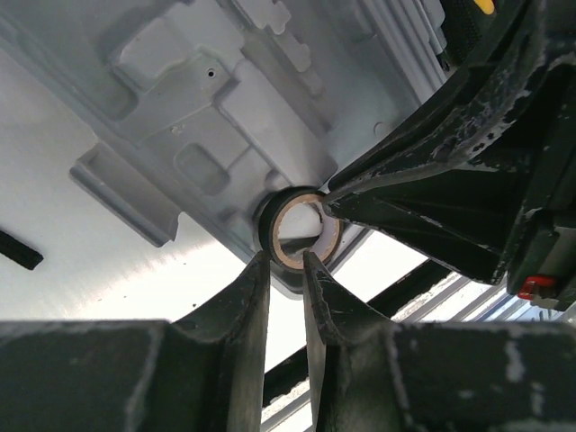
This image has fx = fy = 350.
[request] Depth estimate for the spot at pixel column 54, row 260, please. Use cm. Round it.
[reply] About 15 centimeters.
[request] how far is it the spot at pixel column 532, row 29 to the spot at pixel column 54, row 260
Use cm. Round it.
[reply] Estimated: 18 centimeters.
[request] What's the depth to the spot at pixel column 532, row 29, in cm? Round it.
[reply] The spot at pixel column 532, row 29 sits about 7 centimeters away.
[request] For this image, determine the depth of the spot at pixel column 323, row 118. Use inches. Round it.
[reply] Depth: 7 inches.
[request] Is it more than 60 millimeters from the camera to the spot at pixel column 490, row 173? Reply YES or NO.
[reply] YES.
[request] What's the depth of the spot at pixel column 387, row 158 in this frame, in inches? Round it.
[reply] Looks like 5 inches.
